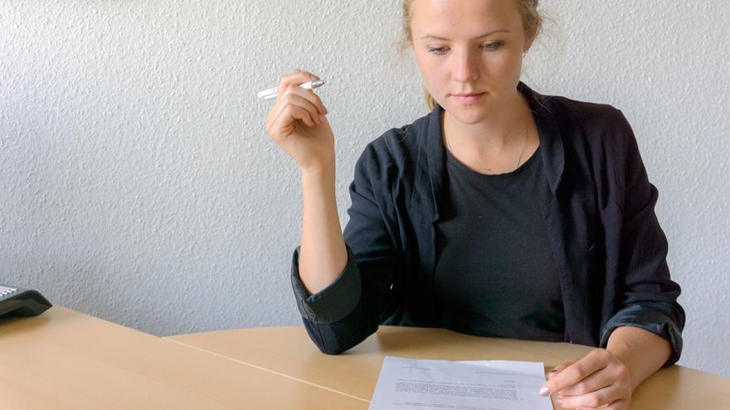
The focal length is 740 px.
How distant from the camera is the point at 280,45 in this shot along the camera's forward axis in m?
1.61

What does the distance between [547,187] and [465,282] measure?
20 centimetres

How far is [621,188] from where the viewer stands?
3.82 feet

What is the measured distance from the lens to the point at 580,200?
3.88 feet

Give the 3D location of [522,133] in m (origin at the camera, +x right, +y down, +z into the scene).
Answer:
(0.27, -0.12, 1.26)

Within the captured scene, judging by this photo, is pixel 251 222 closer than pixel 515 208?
No

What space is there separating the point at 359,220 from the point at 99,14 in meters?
0.77

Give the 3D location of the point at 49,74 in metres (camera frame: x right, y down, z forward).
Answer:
(-0.68, -0.28, 1.60)

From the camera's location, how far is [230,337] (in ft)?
3.69

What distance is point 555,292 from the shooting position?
121 centimetres

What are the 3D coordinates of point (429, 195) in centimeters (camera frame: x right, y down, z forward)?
(11, -2, 125)

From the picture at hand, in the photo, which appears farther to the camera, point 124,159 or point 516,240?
point 124,159

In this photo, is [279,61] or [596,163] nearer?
[596,163]

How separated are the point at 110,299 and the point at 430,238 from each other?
890mm

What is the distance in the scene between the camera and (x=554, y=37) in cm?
156

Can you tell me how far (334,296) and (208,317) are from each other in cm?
78

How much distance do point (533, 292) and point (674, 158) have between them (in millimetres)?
646

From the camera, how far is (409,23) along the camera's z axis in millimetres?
1211

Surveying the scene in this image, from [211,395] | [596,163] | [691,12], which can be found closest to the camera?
[211,395]

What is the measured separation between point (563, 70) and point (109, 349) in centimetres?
109

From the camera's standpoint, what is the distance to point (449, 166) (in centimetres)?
126

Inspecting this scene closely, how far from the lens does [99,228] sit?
1.70 metres

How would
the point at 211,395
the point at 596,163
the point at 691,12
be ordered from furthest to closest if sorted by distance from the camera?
1. the point at 691,12
2. the point at 596,163
3. the point at 211,395
